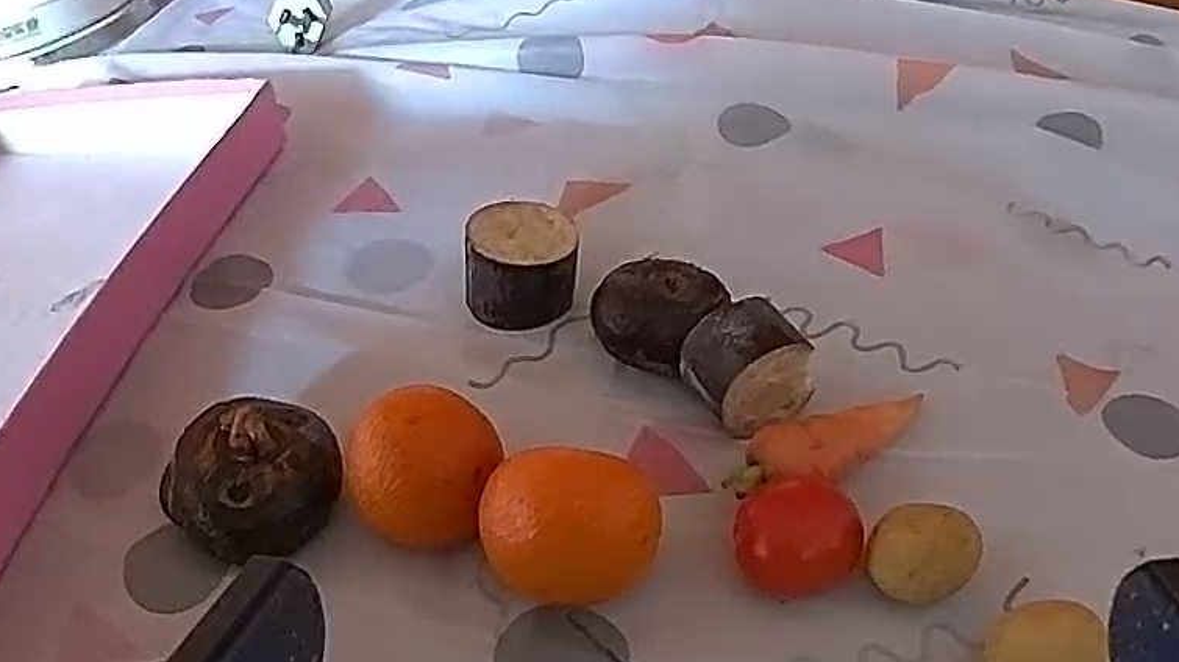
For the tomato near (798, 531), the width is 1.2 in.
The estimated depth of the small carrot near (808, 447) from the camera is 9.3 in.
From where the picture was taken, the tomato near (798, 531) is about 8.4 in away.
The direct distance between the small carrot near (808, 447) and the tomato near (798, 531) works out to 1.1 in.
